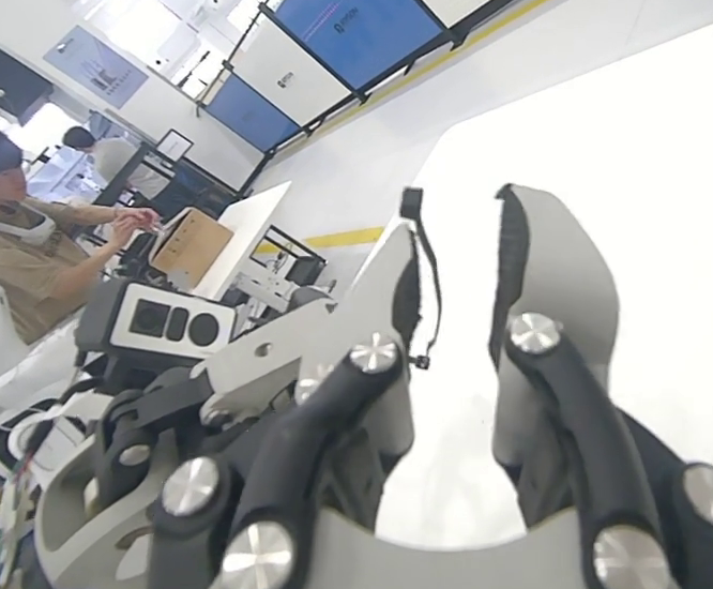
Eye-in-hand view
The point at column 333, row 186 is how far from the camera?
About 310.8cm.
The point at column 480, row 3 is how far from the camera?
About 249.4cm.
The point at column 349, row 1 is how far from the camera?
About 297.6cm.
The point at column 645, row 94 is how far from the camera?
About 36.8cm.
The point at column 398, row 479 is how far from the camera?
About 39.5cm.
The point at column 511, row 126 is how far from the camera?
About 53.6cm.
